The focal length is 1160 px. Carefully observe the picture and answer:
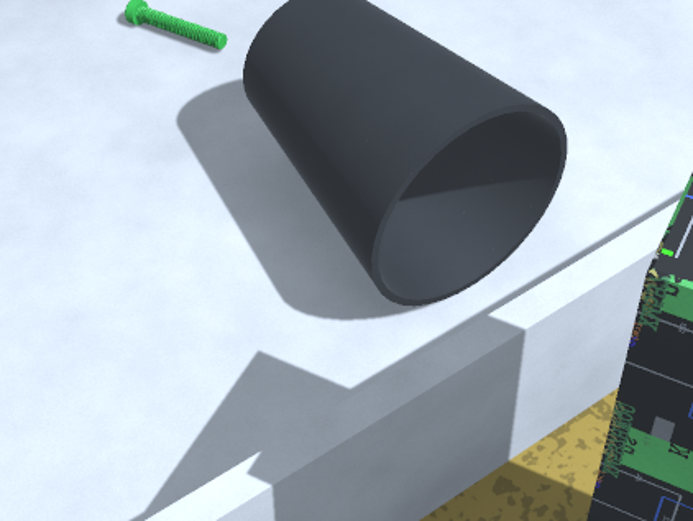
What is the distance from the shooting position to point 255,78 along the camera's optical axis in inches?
17.79

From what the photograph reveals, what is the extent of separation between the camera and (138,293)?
1.491ft

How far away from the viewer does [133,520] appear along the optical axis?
0.391 m

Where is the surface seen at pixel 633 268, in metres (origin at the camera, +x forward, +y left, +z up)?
(0.364, -0.091, -0.003)

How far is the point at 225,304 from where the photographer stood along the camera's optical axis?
17.68 inches

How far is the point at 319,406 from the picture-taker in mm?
417

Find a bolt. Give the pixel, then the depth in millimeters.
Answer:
(173, 23), 551 millimeters

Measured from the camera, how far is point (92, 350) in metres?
0.437

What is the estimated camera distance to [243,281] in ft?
1.497

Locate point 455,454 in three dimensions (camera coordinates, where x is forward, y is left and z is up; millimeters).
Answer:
(374, -35, -62)

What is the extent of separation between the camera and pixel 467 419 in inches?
14.27

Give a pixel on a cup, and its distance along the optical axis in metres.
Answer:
(385, 125), 0.394 metres
